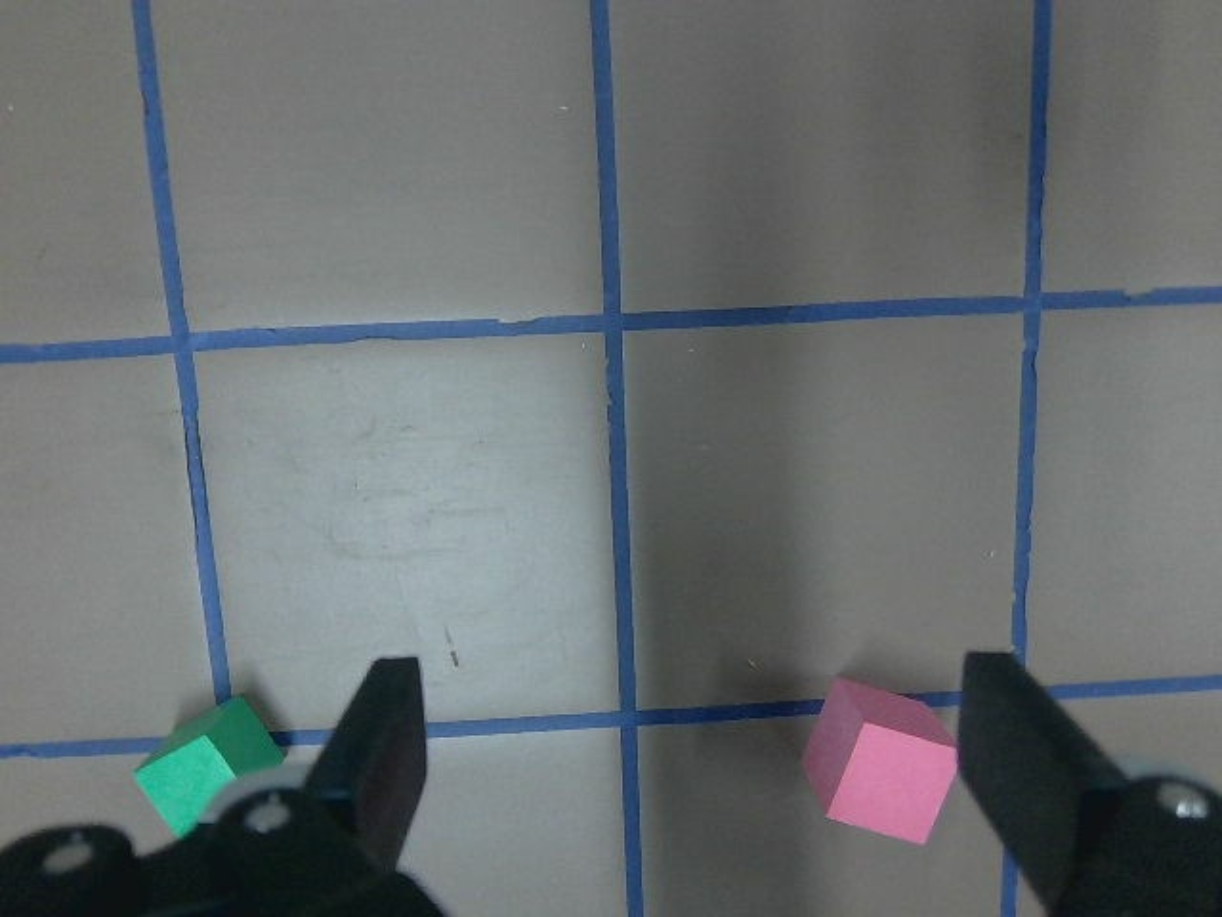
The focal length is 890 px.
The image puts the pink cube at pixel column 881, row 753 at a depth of 19.5in.
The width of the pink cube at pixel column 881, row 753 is 3.3in.
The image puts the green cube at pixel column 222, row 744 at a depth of 19.8in.
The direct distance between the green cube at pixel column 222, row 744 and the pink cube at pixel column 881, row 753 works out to 14.5in.
